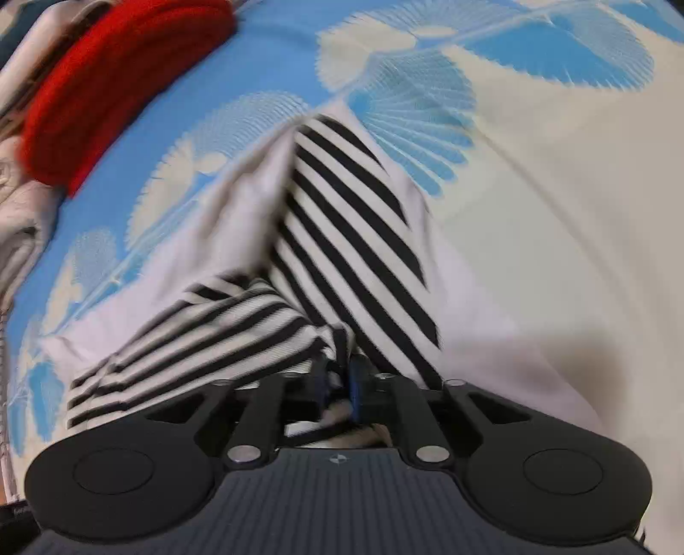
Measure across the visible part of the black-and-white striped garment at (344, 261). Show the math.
Actual size: about 9.2 cm
Endpoints: (271, 282), (414, 242)
Apparent size = sqrt((414 - 271)^2 + (282 - 242)^2) = 148 px
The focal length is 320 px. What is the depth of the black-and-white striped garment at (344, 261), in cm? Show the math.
Depth = focal length * actual size / apparent size = 320 * 9.2 / 148 = 19.9 cm
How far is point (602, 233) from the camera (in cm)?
14.2
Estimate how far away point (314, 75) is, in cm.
29.9
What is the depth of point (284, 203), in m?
0.21
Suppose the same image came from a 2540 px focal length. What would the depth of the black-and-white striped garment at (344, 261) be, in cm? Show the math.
Depth = focal length * actual size / apparent size = 2540 * 9.2 / 148 = 157.9 cm
